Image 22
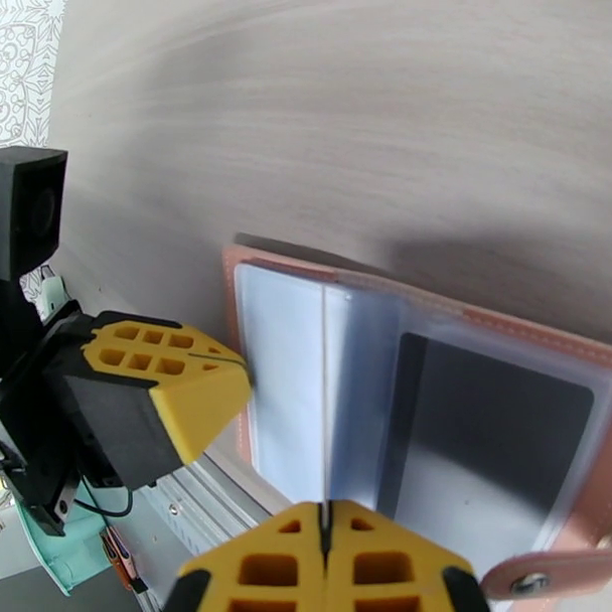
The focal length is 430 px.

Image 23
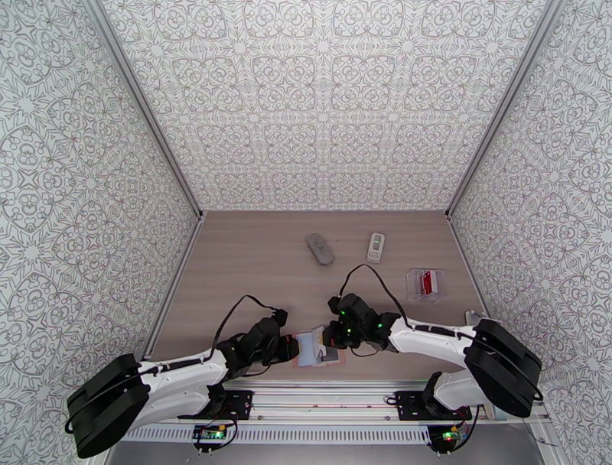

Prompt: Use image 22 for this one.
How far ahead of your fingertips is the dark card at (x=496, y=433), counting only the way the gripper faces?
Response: 1.7 cm

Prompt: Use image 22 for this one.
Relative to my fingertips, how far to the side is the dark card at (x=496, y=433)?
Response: Right: 4.0 cm

